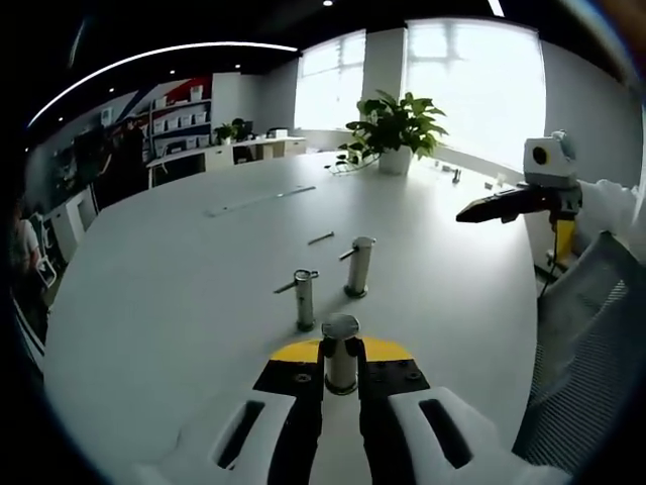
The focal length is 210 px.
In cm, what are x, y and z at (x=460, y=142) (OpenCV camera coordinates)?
(138.3, -115.9, 188.8)

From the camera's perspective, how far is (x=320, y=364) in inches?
3.33

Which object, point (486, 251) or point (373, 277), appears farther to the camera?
point (486, 251)

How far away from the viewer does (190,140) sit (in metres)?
3.531

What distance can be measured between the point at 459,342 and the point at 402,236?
0.213m

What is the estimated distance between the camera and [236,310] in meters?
0.199

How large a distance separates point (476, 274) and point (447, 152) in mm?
2299

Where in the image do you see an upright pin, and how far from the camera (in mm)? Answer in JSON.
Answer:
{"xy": [342, 350], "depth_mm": 103}

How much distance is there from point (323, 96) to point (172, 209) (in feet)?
11.873

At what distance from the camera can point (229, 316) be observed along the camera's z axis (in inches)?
7.50

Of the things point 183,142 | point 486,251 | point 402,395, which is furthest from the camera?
point 183,142

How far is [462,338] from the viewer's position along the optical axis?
177 millimetres

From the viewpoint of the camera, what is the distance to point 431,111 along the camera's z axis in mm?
643

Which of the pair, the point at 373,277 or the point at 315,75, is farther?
the point at 315,75

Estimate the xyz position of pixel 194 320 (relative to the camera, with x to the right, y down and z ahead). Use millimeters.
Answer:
(-147, 76, 177)

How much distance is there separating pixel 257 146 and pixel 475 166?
3.362m

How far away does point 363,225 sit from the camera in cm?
38.2

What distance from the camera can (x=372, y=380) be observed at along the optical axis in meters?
0.068
